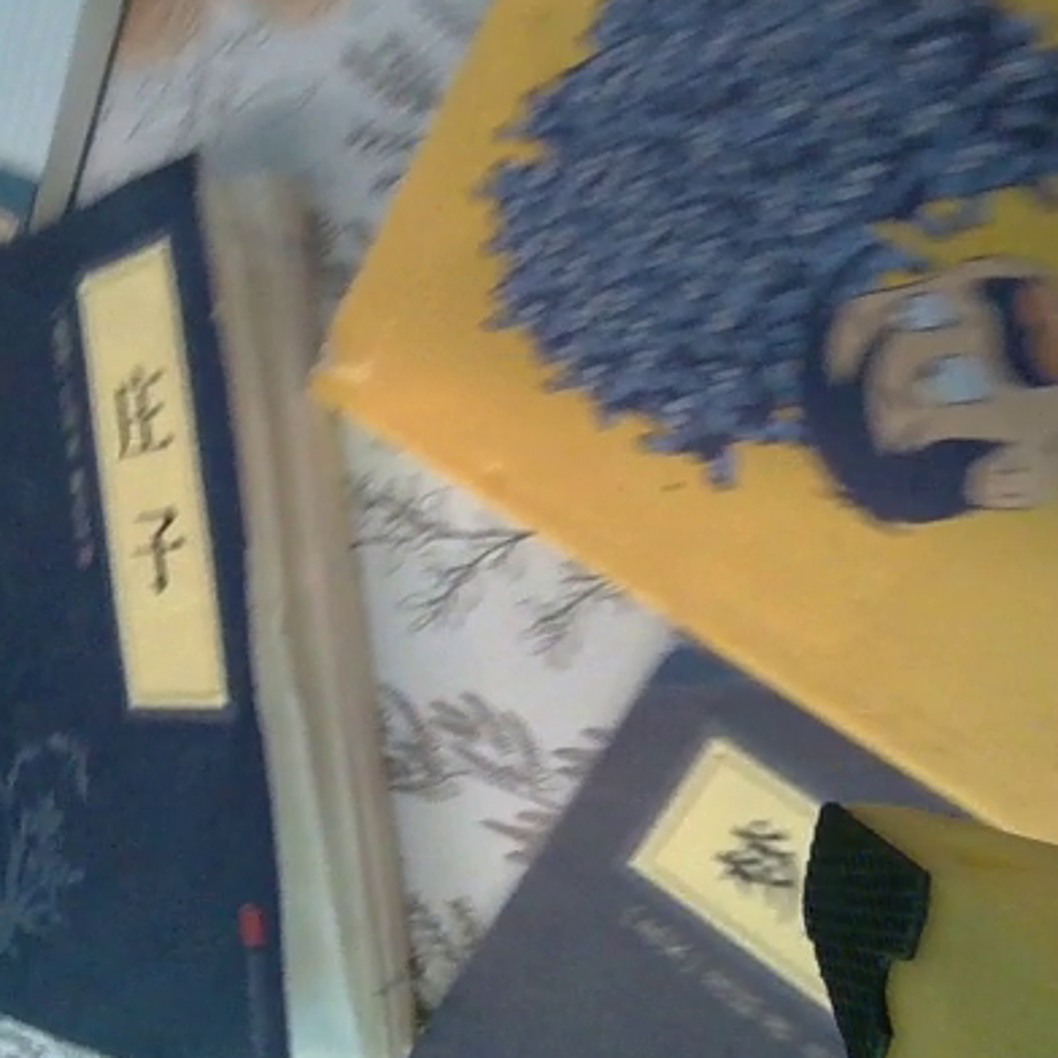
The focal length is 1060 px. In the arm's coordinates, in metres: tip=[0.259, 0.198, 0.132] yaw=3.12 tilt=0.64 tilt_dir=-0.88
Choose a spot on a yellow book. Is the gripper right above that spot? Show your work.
Yellow book: pixel (800, 381)
Where the gripper would land: (645, 670)
Gap right in the image ~ 0.028 m
Gap up in the image ~ 0.050 m
Image right, in the arm's axes = (cos(yaw), sin(yaw)) = (cos(3.12), sin(3.12)) = (-1.000, 0.022)
Image up, in the arm's axes = (-sin(yaw), cos(yaw)) = (-0.022, -1.000)
Move = gap right * image right + gap up * image up = 0.028 * (-1.000, 0.022) + 0.050 * (-0.022, -1.000) = (-0.029, -0.049) m
Target = tip + move = (0.259, 0.198) + (-0.029, -0.049) = (0.230, 0.149) m
Length of the move = sqrt((-0.029)**2 + (-0.049)**2) = 0.057 m
Lined up (within 0.02 m)? 0.057 >= 0.02, so no
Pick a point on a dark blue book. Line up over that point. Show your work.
Dark blue book: pixel (31, 678)
Where the gripper would land: (645, 670)
Gap right in the image ~ -0.140 m
Gap up in the image ~ -0.009 m
Image right, in the arm's axes = (cos(yaw), sin(yaw)) = (cos(3.12), sin(3.12)) = (-1.000, 0.022)
Image up, in the arm's axes = (-sin(yaw), cos(yaw)) = (-0.022, -1.000)
Move = gap right * image right + gap up * image up = -0.140 * (-1.000, 0.022) + (-0.009) * (-0.022, -1.000) = (0.140, 0.006) m
Target = tip + move = (0.259, 0.198) + (0.140, 0.006) = (0.399, 0.204) m
Length of the move = sqrt(0.140**2 + 0.006**2) = 0.140 m
Lined up already (within 0.02 m)? 0.140 >= 0.02, so no
